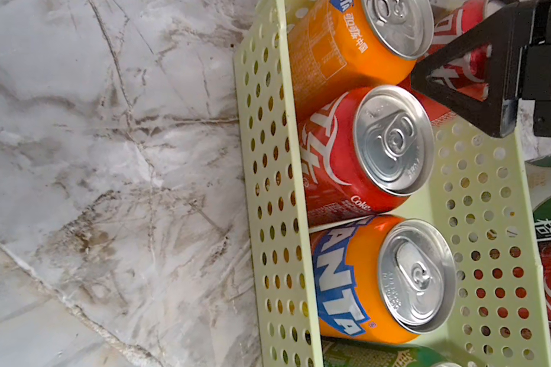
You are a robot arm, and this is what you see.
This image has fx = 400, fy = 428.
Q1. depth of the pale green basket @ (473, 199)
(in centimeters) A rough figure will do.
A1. Depth: 34 centimeters.

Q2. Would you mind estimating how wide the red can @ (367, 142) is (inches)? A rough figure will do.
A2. Around 3 inches across.

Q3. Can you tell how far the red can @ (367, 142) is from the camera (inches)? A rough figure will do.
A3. Approximately 8 inches.

